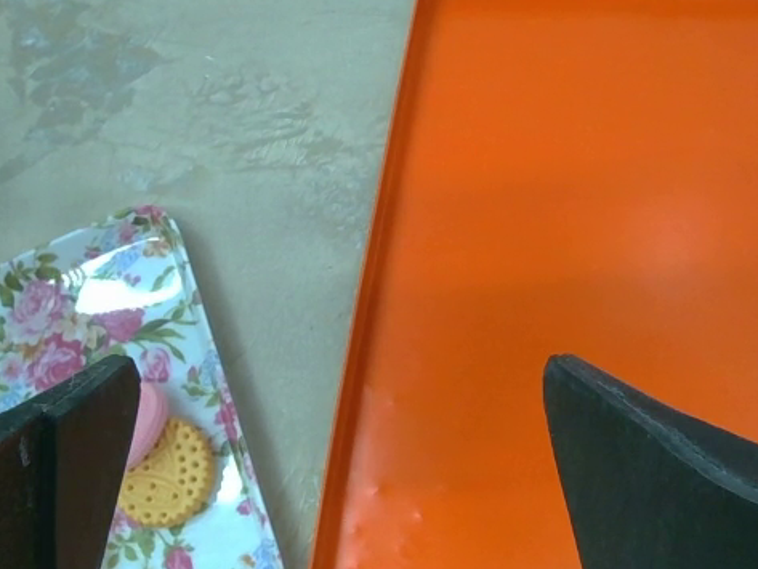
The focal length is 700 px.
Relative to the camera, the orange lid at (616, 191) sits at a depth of 32.2 centimeters.
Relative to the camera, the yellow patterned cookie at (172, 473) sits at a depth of 30.3 centimeters.
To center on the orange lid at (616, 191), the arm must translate right.
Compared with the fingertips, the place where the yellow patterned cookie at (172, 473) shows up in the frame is lower.
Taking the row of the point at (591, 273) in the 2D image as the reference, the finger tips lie below it.
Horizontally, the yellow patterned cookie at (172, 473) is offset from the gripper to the left.
